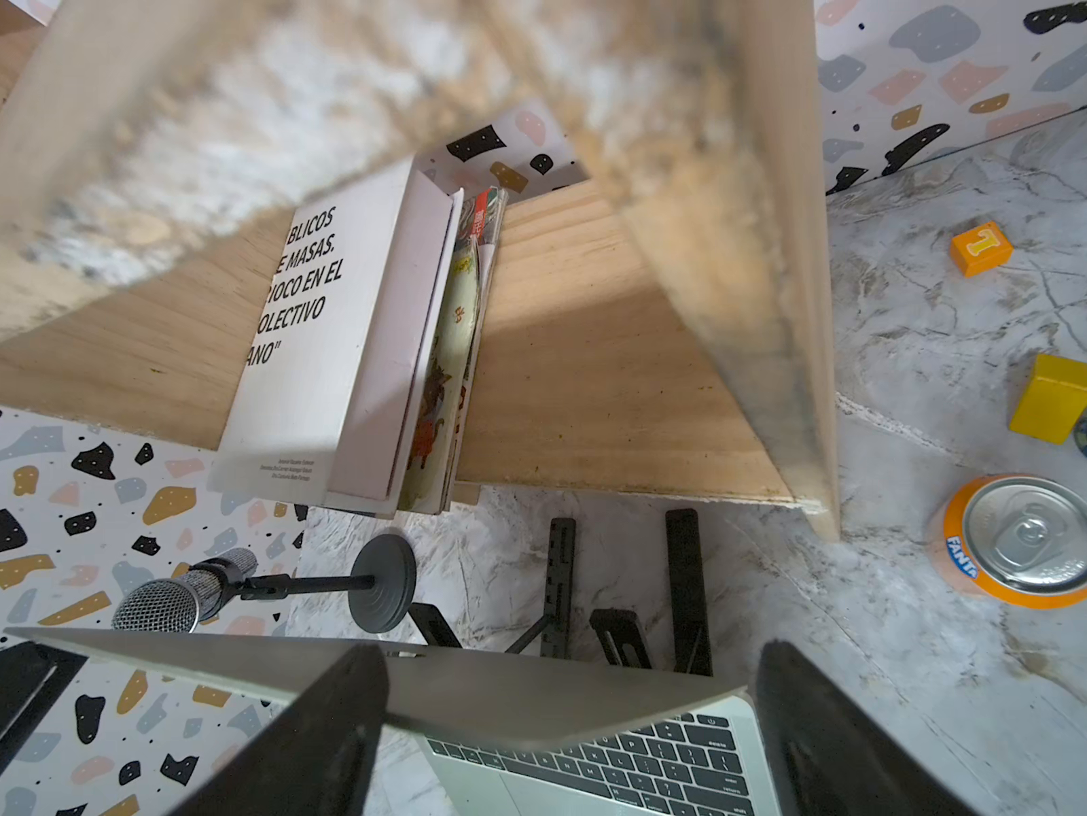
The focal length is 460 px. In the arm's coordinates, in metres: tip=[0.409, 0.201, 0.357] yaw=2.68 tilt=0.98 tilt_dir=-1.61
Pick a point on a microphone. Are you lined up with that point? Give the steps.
Microphone: pixel (165, 604)
Going straight down, the gripper lands at: (797, 628)
Gap right in the picture ≈ -0.400 m
Gap up in the picture ≈ 0.010 m
Picture right, in the arm's axes = (cos(yaw), sin(yaw)) = (cos(2.68), sin(2.68)) = (-0.895, 0.445)
Picture up, in the arm's axes = (-sin(yaw), cos(yaw)) = (-0.445, -0.895)
Move = gap right × picture right + gap up × picture up = -0.400 × (-0.895, 0.445) + 0.010 × (-0.445, -0.895) = (0.354, -0.187) m
Target = tip + move = (0.409, 0.201) + (0.354, -0.187) = (0.763, 0.014) m
Length of the move = √(0.354² + (-0.187)²) = 0.400 m
Lined up (within 0.02 m)? 0.400 ≥ 0.02, so no
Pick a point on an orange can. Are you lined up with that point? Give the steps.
Orange can: pixel (1021, 548)
Going straight down, the gripper lands at: (797, 628)
Gap right in the picture ≈ 0.124 m
Gap up in the picture ≈ 0.040 m
Picture right, in the arm's axes = (cos(yaw), sin(yaw)) = (cos(2.68), sin(2.68)) = (-0.895, 0.445)
Picture up, in the arm's axes = (-sin(yaw), cos(yaw)) = (-0.445, -0.895)
Move = gap right × picture right + gap up × picture up = 0.124 × (-0.895, 0.445) + 0.040 × (-0.445, -0.895) = (-0.129, 0.019) m
Target = tip + move = (0.409, 0.201) + (-0.129, 0.019) = (0.280, 0.220) m
Length of the move = √((-0.129)² + 0.019²) = 0.130 m
Lined up (within 0.02 m)? 0.130 ≥ 0.02, so no
